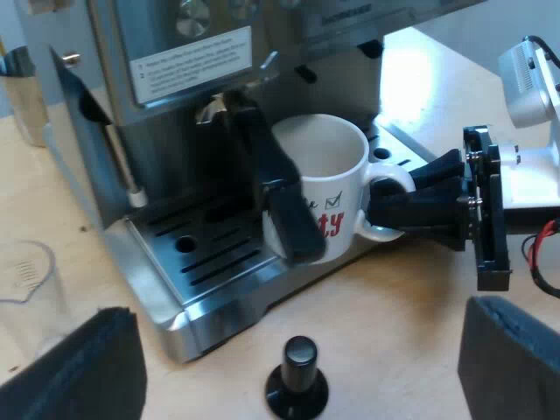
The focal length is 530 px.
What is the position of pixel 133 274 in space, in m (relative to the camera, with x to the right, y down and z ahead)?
(-0.125, 0.041, 0.432)

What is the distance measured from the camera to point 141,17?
248 mm

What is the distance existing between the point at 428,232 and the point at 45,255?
277 mm

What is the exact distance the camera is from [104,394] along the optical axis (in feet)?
0.322

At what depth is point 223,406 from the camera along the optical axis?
40.9 cm

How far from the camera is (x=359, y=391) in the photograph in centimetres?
42.1

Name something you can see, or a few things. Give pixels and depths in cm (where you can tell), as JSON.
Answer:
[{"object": "worktop", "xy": [402, 324], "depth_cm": 46.5}, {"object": "tamper", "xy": [297, 385], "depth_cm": 38.5}, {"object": "holder", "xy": [276, 197], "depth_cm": 29.0}, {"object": "espresso machine", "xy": [166, 96], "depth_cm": 28.2}, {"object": "measuring glass", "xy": [26, 284]}, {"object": "mug", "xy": [325, 171]}]

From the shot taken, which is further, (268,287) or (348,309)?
(348,309)

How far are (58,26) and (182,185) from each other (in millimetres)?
188

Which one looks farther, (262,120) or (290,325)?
(290,325)

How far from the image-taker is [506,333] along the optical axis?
3.83 inches

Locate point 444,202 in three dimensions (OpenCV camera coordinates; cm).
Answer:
(11.5, -1.5, 38.9)

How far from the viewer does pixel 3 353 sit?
434 mm

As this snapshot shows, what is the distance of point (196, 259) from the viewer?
435mm

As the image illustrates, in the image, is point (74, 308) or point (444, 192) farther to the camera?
point (74, 308)

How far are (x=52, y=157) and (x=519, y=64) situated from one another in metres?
0.443

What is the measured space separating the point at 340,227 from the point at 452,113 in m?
0.357

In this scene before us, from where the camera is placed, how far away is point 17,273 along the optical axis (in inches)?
14.95
